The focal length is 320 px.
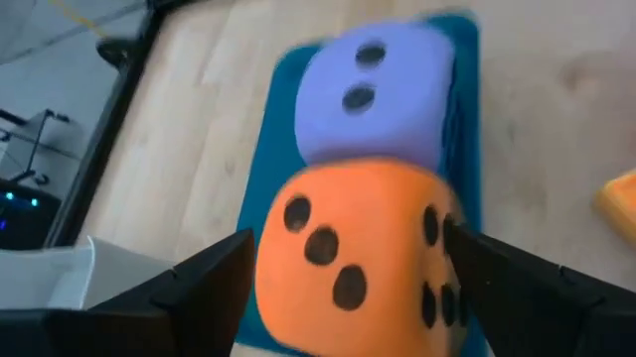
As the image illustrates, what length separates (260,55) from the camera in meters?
0.338

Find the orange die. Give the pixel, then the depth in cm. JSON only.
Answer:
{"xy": [363, 252], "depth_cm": 12.2}

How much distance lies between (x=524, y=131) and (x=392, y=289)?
14.7cm

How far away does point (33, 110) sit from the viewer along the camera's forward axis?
2.931 m

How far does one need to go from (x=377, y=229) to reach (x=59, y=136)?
3.205m

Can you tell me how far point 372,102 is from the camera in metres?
0.153

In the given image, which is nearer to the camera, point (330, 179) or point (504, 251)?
point (504, 251)

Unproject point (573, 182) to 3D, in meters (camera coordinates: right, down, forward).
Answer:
(0.139, 0.001, 0.175)

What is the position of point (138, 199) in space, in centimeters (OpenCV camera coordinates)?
(-19.1, 1.9, 33.5)

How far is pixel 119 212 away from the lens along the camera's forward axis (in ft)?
1.116

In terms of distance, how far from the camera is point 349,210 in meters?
0.132

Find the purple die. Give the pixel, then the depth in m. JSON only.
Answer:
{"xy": [370, 94], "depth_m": 0.155}

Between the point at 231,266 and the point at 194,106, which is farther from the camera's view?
the point at 194,106

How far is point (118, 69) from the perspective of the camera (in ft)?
1.543

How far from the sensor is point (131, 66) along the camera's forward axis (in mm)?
427

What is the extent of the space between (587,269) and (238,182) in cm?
24.4

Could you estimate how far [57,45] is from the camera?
3.331 meters

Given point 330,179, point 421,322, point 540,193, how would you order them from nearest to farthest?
point 421,322
point 330,179
point 540,193

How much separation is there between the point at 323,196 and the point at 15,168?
2996mm
